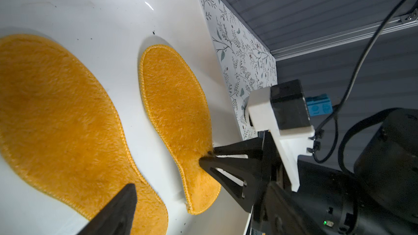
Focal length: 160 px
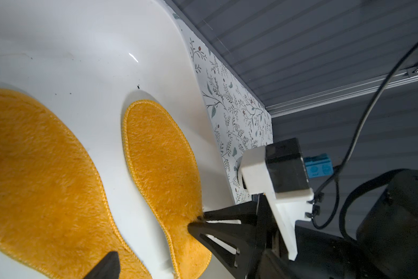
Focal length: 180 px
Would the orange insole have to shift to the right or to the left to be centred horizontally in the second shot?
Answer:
Right
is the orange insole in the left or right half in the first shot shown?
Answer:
Left
